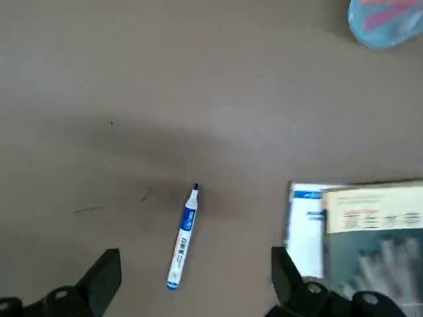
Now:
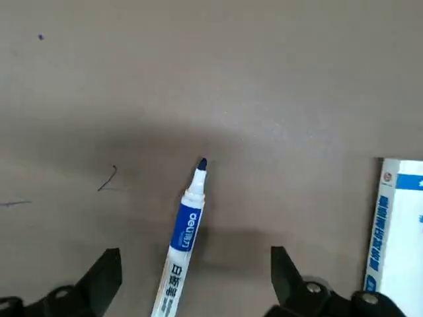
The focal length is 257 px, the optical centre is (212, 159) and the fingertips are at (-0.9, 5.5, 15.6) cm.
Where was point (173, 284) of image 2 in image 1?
[182, 248]
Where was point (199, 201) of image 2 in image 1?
[195, 206]
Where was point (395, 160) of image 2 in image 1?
[293, 183]
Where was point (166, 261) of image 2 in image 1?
[178, 236]
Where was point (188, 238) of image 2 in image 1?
[189, 224]
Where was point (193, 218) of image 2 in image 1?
[191, 214]
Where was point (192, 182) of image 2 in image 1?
[190, 197]
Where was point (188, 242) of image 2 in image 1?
[189, 226]
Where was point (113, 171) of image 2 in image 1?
[148, 191]
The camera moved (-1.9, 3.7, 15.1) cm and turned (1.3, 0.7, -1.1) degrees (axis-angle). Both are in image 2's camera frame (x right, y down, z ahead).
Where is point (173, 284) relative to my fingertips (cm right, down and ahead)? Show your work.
Match in image 1: (182, 248)
Lens distortion: small
With the camera's turn undone = (182, 248) rotated by (-1.3, -0.7, 1.1) degrees = (177, 254)
Shift in y = 254 - 284 = -30 px
Pixels from centre = 254 - 159 = 95 px
Depth = (focal length * move down - pixels from centre * move ahead) / shift = (257 * 3.7 - 95 * 15.1) / (-30) = (950.9 - 1434.5) / (-30) = -483.6 / (-30) = 16.1 cm
Right of the camera = (x - centre x) * depth / focal length = (173 - 212) * 16.1 / 257 = -2.4 cm
Down from the camera = (y - centre y) * depth / focal length = (284 - 159) * 16.1 / 257 = 7.8 cm
Offset = (right, down, depth) - fingertips = (-2.4, 7.8, 16.1) - (-0.9, 5.5, 15.6) = (-1.5, 2.3, 0.5) cm
Between the fingers? no
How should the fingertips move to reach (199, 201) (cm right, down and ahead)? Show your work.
Match in image 1: (195, 206)
Lens distortion: small, but the parallax is too slight for a reliable depth
Estimated depth ≈ 15.7 cm
Right of the camera = (x - centre x) * depth / focal length = (199 - 212) * 15.7 / 257 = -0.8 cm
Down from the camera = (y - centre y) * depth / focal length = (201 - 159) * 15.7 / 257 = 2.6 cm
Offset = (right, down, depth) - fingertips = (-0.8, 2.6, 15.7) - (-0.9, 5.5, 15.6) = (0.1, -2.9, 0.1) cm
Between the fingers? no
